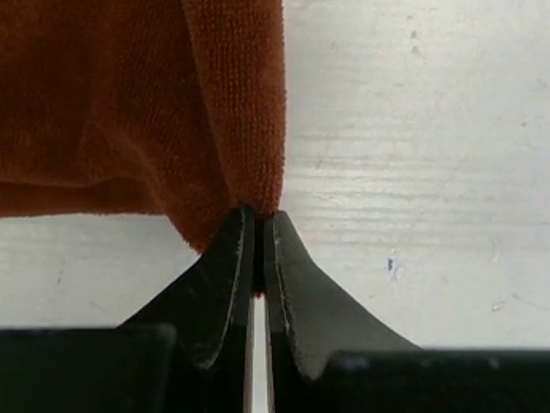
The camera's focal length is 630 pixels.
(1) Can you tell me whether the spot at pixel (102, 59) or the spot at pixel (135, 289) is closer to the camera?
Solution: The spot at pixel (102, 59)
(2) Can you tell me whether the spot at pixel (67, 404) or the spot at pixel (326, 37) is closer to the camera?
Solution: The spot at pixel (67, 404)
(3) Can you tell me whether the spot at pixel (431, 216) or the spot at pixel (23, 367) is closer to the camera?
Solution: The spot at pixel (23, 367)
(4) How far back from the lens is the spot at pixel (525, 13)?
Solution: 7.7 inches
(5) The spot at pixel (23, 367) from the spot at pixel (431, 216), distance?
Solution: 7.6 inches
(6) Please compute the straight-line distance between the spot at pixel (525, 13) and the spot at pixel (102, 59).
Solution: 5.2 inches
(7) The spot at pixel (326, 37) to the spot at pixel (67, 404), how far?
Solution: 6.8 inches
